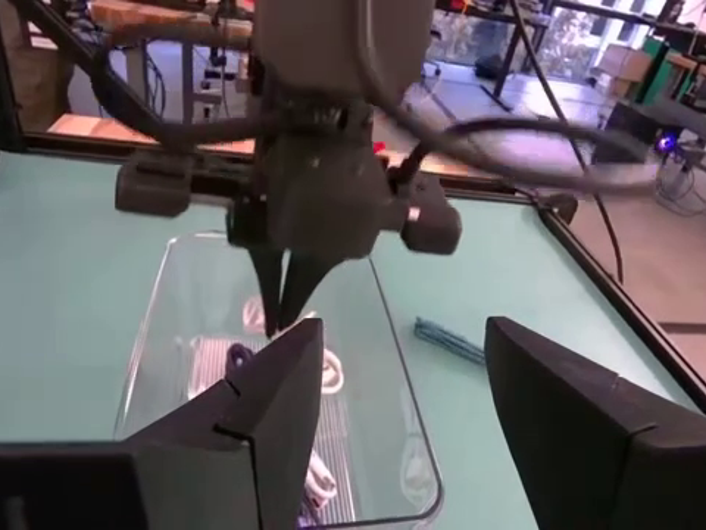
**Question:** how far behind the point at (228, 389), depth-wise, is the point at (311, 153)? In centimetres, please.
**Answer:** Approximately 13.3 cm.

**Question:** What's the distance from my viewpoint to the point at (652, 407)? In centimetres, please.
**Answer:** Approximately 6.5 cm.

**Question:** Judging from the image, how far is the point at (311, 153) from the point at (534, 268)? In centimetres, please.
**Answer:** Approximately 45.8 cm.

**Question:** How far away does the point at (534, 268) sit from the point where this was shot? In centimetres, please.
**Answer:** Approximately 58.7 cm.

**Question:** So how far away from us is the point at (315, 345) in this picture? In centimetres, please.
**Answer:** Approximately 9.1 cm.

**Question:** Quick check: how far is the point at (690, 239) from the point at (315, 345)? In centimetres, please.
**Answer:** Approximately 330.6 cm.

